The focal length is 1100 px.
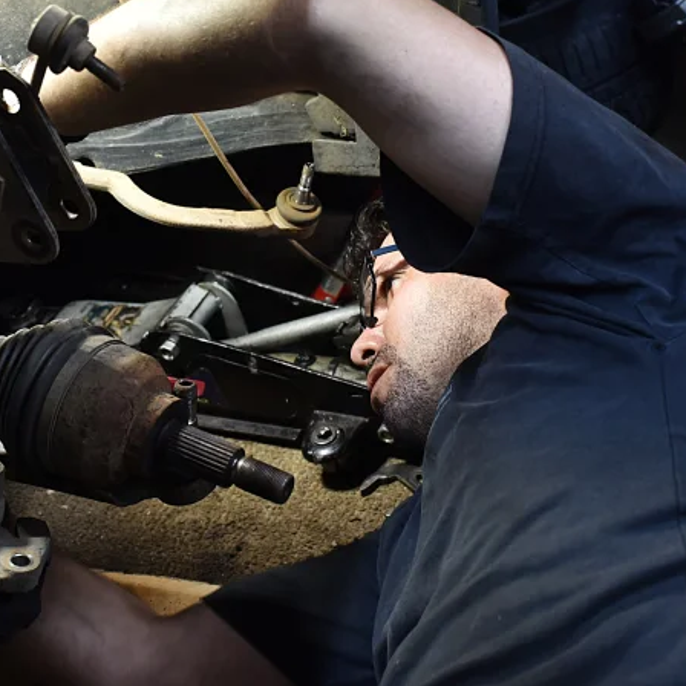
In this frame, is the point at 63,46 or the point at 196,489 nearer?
the point at 63,46

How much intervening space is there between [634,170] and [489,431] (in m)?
0.26

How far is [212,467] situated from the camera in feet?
2.98

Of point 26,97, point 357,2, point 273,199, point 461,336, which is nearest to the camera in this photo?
point 26,97

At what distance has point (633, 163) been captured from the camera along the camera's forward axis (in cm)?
89

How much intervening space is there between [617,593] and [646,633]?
0.12 feet

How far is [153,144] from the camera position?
190 centimetres

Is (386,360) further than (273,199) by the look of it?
No

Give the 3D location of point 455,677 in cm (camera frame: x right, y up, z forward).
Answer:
(9, -28, 92)

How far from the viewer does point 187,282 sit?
6.56 feet

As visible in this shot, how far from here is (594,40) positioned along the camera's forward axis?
2215 mm

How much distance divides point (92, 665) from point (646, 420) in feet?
2.53

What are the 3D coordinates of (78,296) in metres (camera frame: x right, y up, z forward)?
(-0.49, 0.09, 2.07)

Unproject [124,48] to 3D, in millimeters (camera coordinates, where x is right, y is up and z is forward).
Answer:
(-185, 250, 939)

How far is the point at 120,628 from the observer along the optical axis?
4.47 ft

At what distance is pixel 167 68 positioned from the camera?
0.94m

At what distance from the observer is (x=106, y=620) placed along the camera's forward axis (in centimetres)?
137

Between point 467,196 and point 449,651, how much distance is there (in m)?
0.38

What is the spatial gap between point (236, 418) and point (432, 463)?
0.86 m

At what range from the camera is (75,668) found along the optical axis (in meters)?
1.33

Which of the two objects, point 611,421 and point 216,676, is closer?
point 611,421

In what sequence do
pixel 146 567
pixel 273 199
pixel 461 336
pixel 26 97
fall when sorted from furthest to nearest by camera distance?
pixel 273 199 → pixel 146 567 → pixel 461 336 → pixel 26 97

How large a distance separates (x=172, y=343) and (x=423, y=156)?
0.98 metres
